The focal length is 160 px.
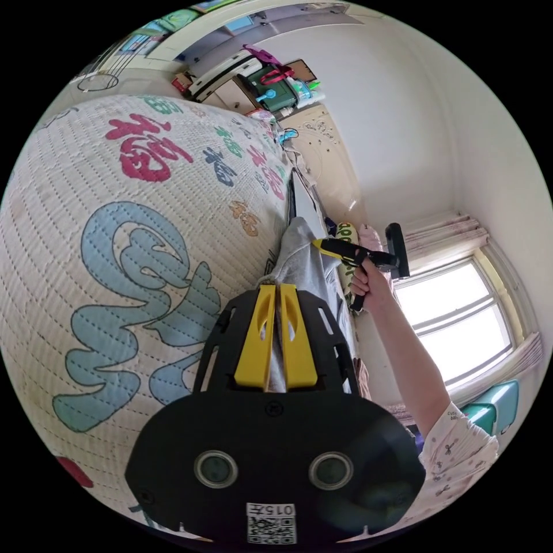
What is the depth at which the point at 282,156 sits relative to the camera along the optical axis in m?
0.956

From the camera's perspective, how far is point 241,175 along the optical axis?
0.315m

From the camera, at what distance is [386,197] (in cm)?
188.3

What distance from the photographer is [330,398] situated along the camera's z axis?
49 mm

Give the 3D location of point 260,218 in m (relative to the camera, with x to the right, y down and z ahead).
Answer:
(-0.036, -0.136, 0.325)

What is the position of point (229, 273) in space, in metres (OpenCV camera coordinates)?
(-0.062, -0.011, 0.203)

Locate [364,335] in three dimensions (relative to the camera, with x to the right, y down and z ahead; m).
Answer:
(1.028, 0.624, 1.701)

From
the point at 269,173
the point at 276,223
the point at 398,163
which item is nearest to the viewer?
the point at 276,223

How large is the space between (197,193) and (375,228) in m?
2.796

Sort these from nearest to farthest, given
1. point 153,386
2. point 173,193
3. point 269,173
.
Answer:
1. point 153,386
2. point 173,193
3. point 269,173

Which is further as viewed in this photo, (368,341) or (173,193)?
(368,341)

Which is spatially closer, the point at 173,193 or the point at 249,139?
the point at 173,193

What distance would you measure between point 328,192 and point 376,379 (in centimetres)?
233.5

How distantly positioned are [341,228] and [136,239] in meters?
2.173

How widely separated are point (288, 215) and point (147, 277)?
0.476 metres

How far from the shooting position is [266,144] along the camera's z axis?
2.184ft

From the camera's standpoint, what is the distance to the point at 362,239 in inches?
70.33

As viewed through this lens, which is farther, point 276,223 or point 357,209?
point 357,209

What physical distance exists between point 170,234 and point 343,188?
2.362 metres

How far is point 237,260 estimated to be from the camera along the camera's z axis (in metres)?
0.224

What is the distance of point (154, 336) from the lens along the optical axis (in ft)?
0.334

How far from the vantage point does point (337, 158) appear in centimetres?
160.5

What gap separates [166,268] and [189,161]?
6.99 inches
